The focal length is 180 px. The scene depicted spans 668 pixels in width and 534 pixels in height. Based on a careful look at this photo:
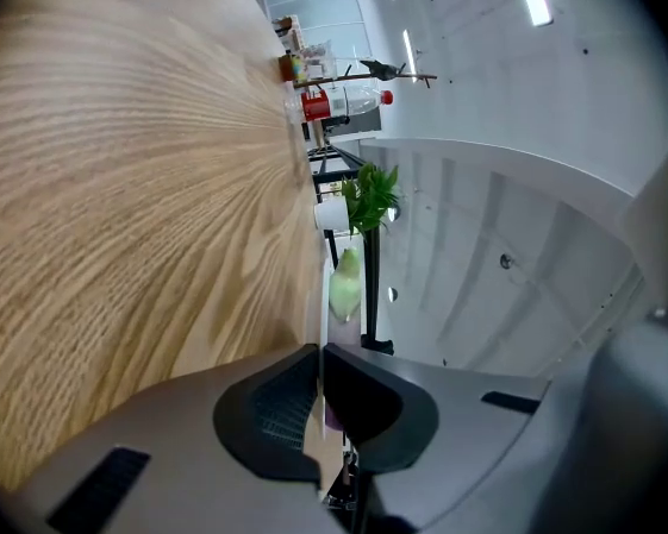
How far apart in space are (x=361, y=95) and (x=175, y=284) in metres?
0.413

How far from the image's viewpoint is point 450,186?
3474 mm

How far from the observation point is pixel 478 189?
268.9 cm

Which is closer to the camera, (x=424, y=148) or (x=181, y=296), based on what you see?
(x=181, y=296)

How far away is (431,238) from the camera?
15.738ft

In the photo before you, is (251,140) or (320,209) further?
(320,209)

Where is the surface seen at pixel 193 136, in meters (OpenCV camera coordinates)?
(-0.073, -0.069, 0.065)

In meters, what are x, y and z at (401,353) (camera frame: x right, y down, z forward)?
(2.355, 2.994, 5.743)

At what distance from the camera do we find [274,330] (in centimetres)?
14.8

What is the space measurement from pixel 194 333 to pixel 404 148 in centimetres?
358.2

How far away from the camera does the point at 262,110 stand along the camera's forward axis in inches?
6.33

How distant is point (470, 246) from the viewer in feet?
10.645

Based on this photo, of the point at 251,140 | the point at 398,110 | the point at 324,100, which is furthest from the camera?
the point at 398,110

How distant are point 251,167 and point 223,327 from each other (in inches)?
5.16

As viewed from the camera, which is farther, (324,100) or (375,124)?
(375,124)

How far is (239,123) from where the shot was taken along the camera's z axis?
113 millimetres

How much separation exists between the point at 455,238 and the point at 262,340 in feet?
15.364

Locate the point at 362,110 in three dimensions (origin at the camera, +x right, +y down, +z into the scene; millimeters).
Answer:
(63, -315, 290)

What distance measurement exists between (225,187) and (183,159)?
3.5 cm

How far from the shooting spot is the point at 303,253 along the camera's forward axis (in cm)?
30.1

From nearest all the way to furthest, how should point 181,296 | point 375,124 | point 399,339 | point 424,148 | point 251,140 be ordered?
point 181,296 < point 251,140 < point 424,148 < point 375,124 < point 399,339

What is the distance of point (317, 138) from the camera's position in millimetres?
1183

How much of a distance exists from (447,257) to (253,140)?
5.062 metres
